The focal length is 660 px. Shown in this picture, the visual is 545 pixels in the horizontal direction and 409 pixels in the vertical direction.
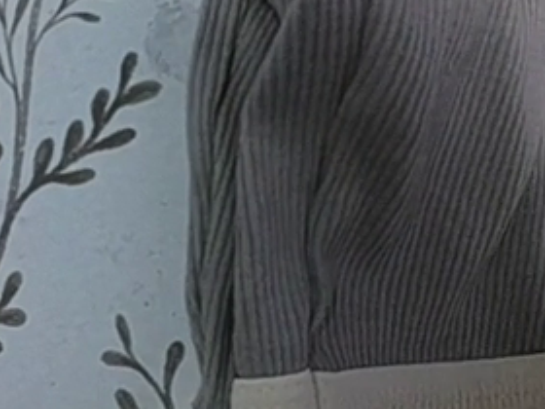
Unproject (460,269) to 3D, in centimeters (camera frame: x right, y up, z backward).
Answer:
(3.3, -1.2, -11.3)

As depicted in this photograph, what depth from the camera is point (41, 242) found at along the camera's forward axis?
10.2 centimetres

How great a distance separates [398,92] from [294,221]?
25 millimetres

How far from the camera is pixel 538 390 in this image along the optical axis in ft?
0.372

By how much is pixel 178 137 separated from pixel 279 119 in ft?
0.067

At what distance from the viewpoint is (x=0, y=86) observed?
0.332 ft

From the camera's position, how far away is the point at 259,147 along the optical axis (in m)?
0.099

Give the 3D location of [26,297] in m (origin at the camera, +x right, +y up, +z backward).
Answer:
(-0.039, -0.015, -0.100)

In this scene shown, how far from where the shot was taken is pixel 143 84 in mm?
108

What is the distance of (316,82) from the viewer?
0.314 feet

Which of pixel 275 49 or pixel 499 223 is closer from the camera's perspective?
pixel 275 49

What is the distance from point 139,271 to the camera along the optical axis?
106 mm

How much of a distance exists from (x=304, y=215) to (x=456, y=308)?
0.034m

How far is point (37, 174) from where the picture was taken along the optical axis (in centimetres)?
10.2

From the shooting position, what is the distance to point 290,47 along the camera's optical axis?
3.62 inches

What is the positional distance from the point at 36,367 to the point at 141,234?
28 millimetres

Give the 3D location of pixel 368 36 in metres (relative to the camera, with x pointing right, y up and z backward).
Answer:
(0.014, 0.024, -0.093)

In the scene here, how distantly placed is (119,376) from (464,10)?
81 millimetres

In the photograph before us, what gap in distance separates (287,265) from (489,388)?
0.152ft
